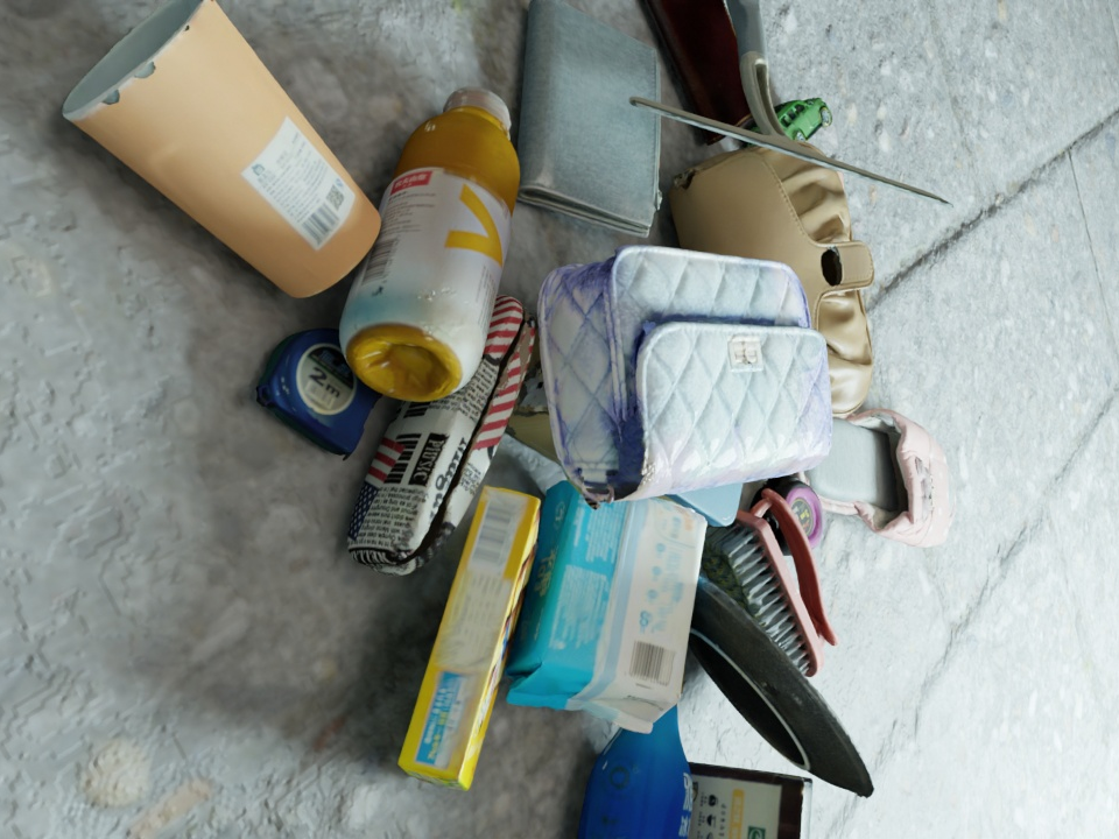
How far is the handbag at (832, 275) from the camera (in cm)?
76.5
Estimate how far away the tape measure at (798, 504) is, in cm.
79.7
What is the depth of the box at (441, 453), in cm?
55.4
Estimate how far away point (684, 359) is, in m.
0.57
